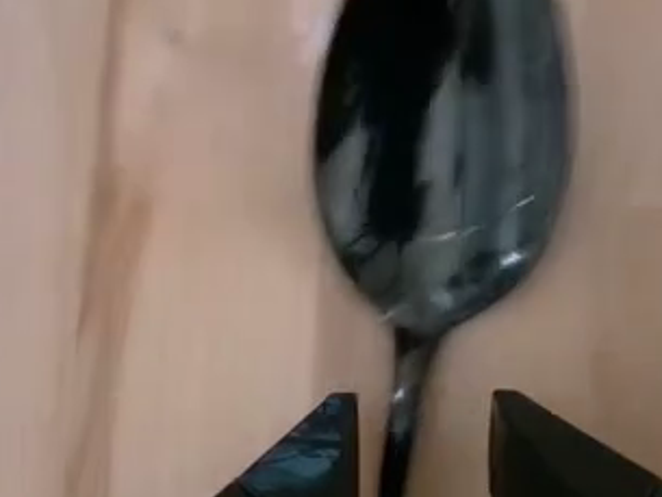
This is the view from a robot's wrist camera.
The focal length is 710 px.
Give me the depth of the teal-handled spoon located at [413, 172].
11.3 cm

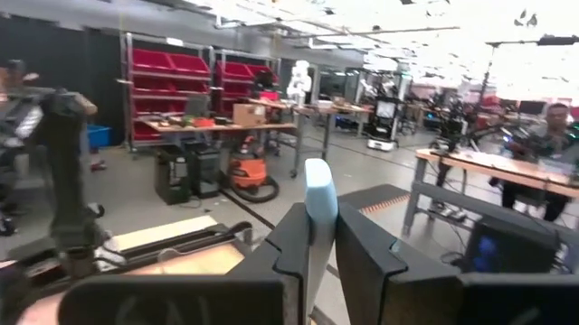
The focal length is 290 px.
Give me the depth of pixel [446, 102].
570.9 cm

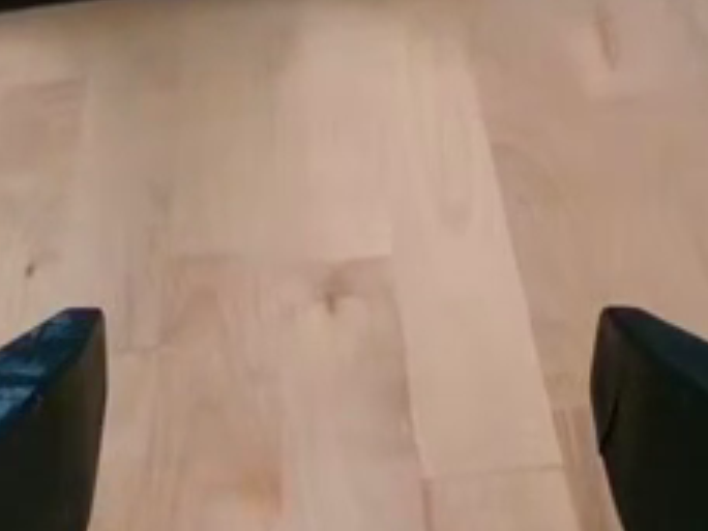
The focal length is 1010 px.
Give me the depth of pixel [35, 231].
43.2 cm

